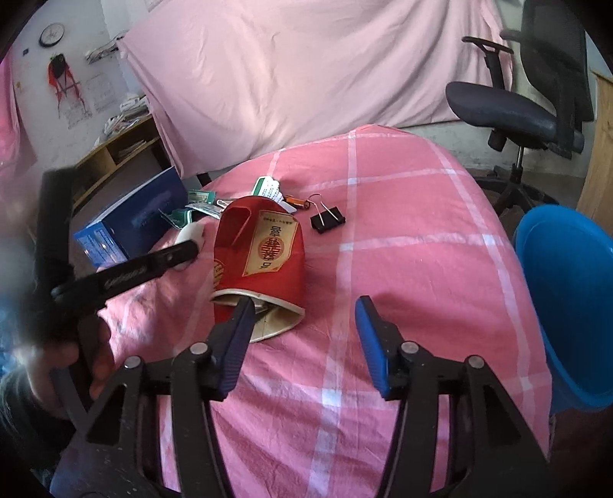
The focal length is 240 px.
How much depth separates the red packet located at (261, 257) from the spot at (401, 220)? 0.9 inches.
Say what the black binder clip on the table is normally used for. Holding sheets of paper together
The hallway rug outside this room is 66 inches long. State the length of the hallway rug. The hallway rug is 66 inches long.
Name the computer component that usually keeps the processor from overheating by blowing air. A cooling fan
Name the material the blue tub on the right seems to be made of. Plastic
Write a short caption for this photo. Gripper facing a cluttered pink table
